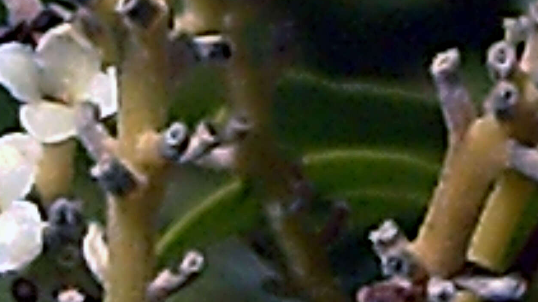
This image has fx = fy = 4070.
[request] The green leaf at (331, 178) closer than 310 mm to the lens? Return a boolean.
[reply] true
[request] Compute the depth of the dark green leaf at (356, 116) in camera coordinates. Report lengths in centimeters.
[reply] approximately 20.3 cm
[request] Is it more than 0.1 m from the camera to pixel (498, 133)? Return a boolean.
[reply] true
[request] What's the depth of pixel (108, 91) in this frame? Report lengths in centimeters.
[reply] approximately 17.1 cm
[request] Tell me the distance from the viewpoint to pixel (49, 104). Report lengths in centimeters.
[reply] approximately 17.3 cm
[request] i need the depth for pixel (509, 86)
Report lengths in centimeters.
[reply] approximately 16.7 cm
